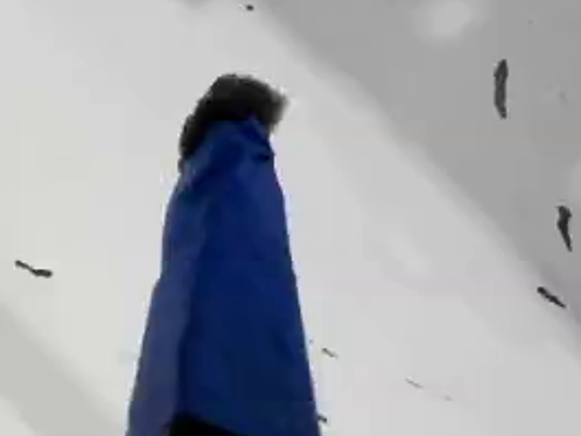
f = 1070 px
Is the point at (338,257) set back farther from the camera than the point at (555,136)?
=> Yes.
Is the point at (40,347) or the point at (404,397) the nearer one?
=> point at (404,397)
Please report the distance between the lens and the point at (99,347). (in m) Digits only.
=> 0.259
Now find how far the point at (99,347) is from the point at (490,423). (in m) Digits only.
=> 0.094
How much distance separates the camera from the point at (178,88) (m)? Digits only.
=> 0.203
